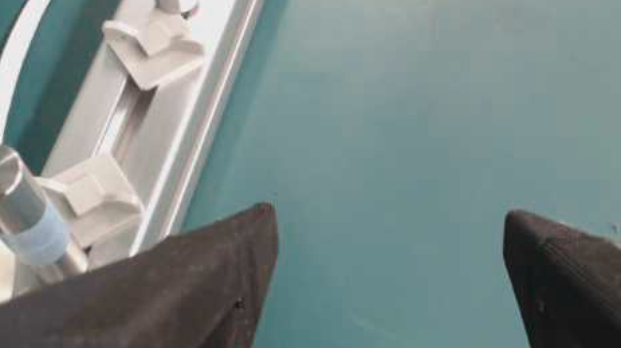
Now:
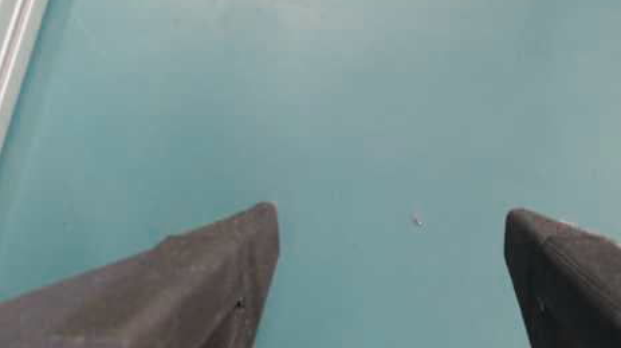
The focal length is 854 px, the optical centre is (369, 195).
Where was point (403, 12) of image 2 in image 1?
[604, 27]
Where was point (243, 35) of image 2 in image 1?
[451, 34]
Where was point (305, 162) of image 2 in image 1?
[507, 159]
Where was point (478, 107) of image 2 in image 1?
out of view
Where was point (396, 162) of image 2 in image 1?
[596, 168]
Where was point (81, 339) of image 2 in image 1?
on the gripper
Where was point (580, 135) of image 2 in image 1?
out of view
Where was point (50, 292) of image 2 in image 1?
on the gripper
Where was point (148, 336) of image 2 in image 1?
on the gripper
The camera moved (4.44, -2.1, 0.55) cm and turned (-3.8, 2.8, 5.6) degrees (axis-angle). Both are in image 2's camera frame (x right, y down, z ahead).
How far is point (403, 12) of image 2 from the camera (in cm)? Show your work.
Match in image 1: (604, 27)
Lens distortion: small
With the camera's turn undone = (604, 27) rotated by (3.8, -2.8, -5.6) degrees = (543, -51)
Shift in x = 543 - 403 = 140 px
Pixels from centre = 543 - 369 = 174 px
Depth = (focal length × move right - pixels from centre × move ahead) / shift = (854 × 4.44 - 174 × 0.55) / 140 = (3791.76 - 95.7) / 140 = 3696.06 / 140 = 26.4 cm
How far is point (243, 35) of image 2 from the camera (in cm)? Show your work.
Match in image 1: (451, 34)
Lens distortion: small
With the camera's turn undone = (451, 34) rotated by (3.8, -2.8, -5.6) degrees = (391, -30)
Shift in x = 391 - 243 = 148 px
Pixels from centre = 391 - 369 = 22 px
Depth = (focal length × move right - pixels from centre × move ahead) / shift = (854 × 4.44 - 22 × 0.55) / 148 = (3791.76 - 12.1) / 148 = 3779.66 / 148 = 25.5 cm
